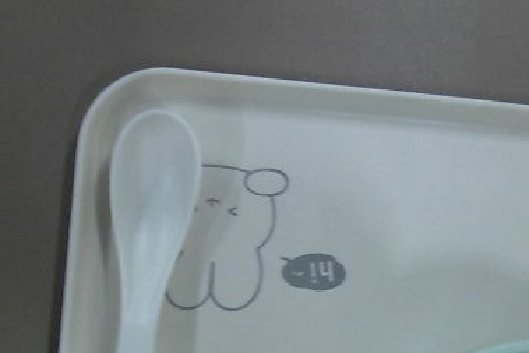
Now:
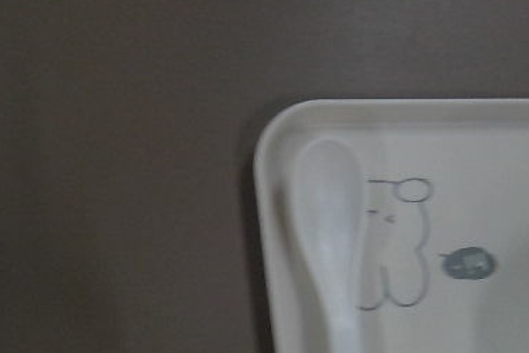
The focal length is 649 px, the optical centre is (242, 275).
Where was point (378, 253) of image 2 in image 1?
[211, 247]
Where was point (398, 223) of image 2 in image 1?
[241, 217]
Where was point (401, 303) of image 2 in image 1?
[224, 306]
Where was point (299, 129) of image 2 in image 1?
[140, 95]
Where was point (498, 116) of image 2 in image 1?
[379, 114]
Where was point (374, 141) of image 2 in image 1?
[229, 122]
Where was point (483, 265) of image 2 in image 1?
[329, 276]
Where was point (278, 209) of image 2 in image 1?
[98, 183]
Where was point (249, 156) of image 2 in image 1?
[80, 119]
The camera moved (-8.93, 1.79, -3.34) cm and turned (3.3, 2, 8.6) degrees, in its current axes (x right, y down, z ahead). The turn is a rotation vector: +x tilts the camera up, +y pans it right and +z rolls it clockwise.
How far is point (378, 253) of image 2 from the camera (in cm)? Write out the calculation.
Match in image 1: (211, 247)
Lens distortion: small
Corrected for the turn = (211, 247) rotated by (-3.3, -2, -8.6) degrees = (187, 291)
Disparity in x = 187 - 378 = -191 px
Pixels from centre = 187 - 242 = -55 px
Depth = (focal length * move right - pixels from centre * move ahead) / disparity = (649 * (-8.93) - (-55) * (-3.34)) / (-191) = (-5795.57 - 183.7) / (-191) = -5979.27 / (-191) = 31.3 cm
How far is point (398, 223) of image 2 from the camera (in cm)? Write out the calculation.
Match in image 1: (241, 217)
Lens distortion: small
Corrected for the turn = (241, 217) rotated by (-3.3, -2, -8.6) degrees = (213, 257)
Disparity in x = 213 - 398 = -185 px
Pixels from centre = 213 - 242 = -29 px
Depth = (focal length * move right - pixels from centre * move ahead) / disparity = (649 * (-8.93) - (-29) * (-3.34)) / (-185) = (-5795.57 - 96.86) / (-185) = -5892.43 / (-185) = 31.9 cm
